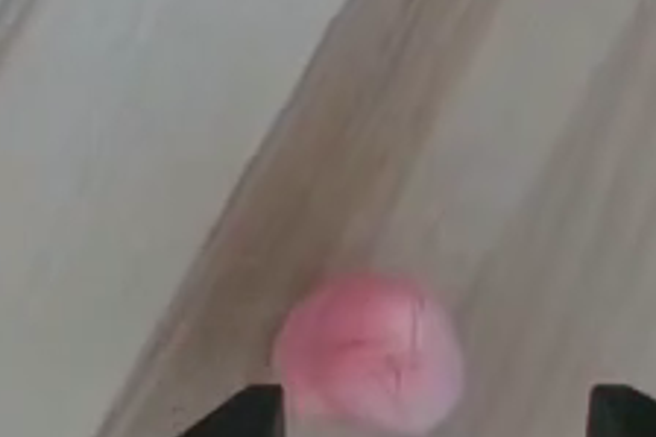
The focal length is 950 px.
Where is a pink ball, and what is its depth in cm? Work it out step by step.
Position in the image: (373, 353)
Edges: (276, 336), (464, 365)
Size in pixels = sqrt((464 - 276)^2 + (365 - 336)^2) = 190 px
Physical size: about 3.3 cm
Depth = focal length * physical size / size in pixels = 950 * 3.3 / 190 = 16.5 cm
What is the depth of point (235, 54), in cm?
15.9
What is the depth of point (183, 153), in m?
0.160
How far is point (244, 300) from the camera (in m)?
0.166
